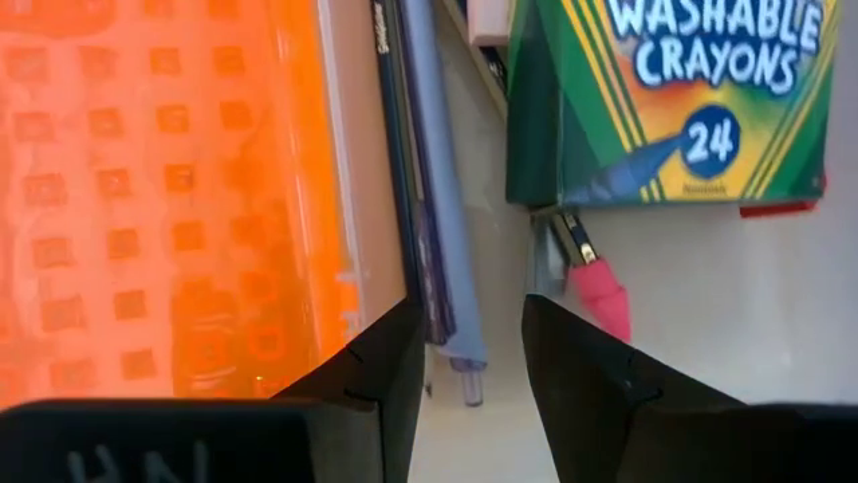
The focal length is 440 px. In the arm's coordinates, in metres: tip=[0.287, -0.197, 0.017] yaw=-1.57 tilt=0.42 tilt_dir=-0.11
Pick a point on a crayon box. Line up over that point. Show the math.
Crayon box: at (664, 99)
Going straight down, the gripper lands at: (466, 316)
Gap right in the picture ≈ 0.043 m
Gap up in the picture ≈ 0.052 m
Picture right, in the arm's axes = (cos(yaw), sin(yaw)) = (cos(-1.57), sin(-1.57)) = (0.001, -1.000)
Picture up, in the arm's axes = (-sin(yaw), cos(yaw)) = (1.000, 0.001)
Move = gap right * picture right + gap up * picture up = 0.043 * (0.001, -1.000) + 0.052 * (1.000, 0.001) = (0.052, -0.043) m
Target = tip + move = (0.287, -0.197) + (0.052, -0.043) = (0.339, -0.240) m
Length of the move = sqrt(0.052^2 + (-0.043)^2) = 0.067 m
Lined up to begin with (within 0.02 m)? 0.067 >= 0.02, so no
